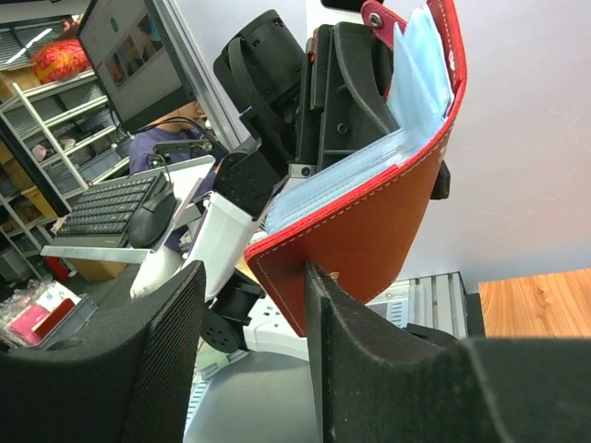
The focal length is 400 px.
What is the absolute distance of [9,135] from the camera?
3.654m

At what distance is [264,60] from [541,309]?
557 mm

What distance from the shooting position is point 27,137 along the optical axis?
371.3cm

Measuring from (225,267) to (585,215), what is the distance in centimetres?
55.9

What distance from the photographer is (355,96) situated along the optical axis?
0.716 ft

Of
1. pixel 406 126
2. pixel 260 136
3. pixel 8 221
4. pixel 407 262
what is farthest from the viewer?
pixel 8 221

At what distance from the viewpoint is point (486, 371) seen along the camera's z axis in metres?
0.034

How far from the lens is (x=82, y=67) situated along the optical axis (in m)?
3.860

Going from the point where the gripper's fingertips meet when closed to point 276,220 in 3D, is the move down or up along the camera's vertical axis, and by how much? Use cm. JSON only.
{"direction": "up", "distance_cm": 1.9}

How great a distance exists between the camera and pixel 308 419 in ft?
1.987

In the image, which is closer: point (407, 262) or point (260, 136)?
point (260, 136)

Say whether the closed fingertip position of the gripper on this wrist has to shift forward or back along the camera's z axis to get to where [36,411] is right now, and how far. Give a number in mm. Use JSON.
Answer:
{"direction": "back", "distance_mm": 104}

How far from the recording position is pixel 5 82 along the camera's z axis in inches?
138.81

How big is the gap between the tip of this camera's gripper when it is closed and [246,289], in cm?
40.6

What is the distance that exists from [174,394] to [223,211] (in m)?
0.310

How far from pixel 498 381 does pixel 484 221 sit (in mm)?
715

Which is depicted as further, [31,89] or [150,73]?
[31,89]

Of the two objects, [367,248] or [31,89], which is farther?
[31,89]

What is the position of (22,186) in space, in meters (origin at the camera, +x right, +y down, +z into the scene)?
(-2.802, -0.357, 3.875)

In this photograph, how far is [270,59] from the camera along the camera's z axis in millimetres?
304

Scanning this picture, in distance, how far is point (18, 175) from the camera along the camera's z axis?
3.828 meters

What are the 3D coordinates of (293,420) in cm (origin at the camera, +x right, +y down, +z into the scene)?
(-0.5, 30.8, 61.6)

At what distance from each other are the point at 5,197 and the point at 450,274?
4.465 metres

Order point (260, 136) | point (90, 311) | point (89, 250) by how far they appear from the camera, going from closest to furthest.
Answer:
point (260, 136), point (89, 250), point (90, 311)

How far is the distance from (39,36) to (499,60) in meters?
4.921

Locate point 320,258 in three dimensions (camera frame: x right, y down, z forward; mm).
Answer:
(9, 14, 151)

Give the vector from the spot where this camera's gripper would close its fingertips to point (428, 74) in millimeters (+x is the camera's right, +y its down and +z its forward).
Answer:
(70, -79, 18)
